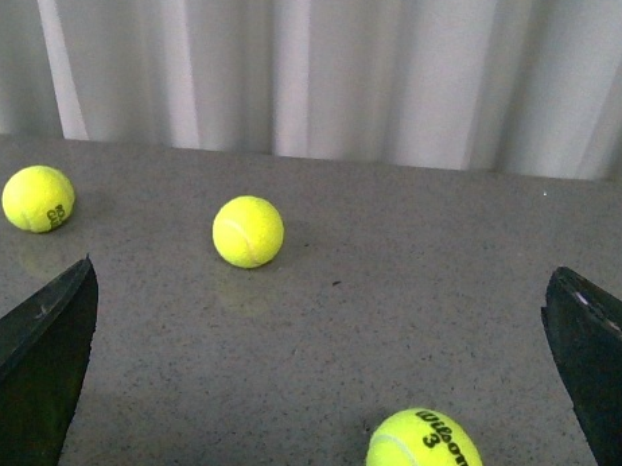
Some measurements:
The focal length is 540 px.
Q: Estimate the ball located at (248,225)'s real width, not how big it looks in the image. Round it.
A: Probably around 0.07 meters.
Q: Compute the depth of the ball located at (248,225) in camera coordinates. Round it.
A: Somewhere near 0.50 meters.
